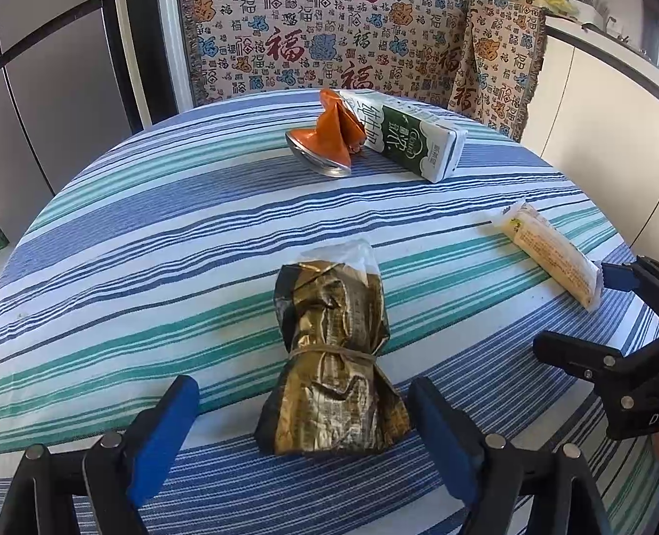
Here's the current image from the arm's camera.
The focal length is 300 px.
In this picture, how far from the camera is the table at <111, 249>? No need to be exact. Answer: 16 centimeters
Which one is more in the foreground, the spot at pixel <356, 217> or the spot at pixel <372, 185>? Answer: the spot at pixel <356, 217>
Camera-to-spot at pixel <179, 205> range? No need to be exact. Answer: 19 centimeters
